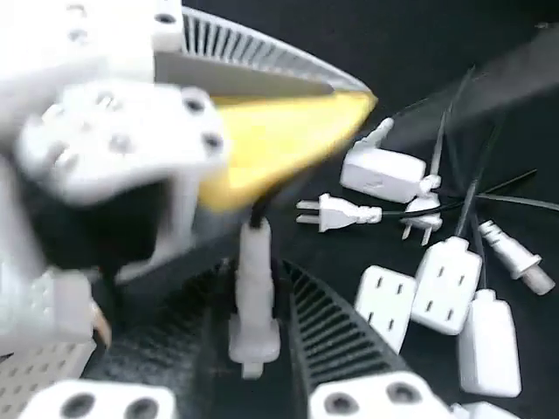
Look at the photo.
1. Which is further into the scene, pixel (437,148) or pixel (134,386)?
pixel (437,148)
2. Which is further into the scene, pixel (79,120) or pixel (377,51)?
pixel (377,51)
3. Which is further into the scene, pixel (535,271) or pixel (372,19)?
pixel (372,19)
4. I want to know how far pixel (364,272) is from the camera. [millimetres]
about 251 millimeters
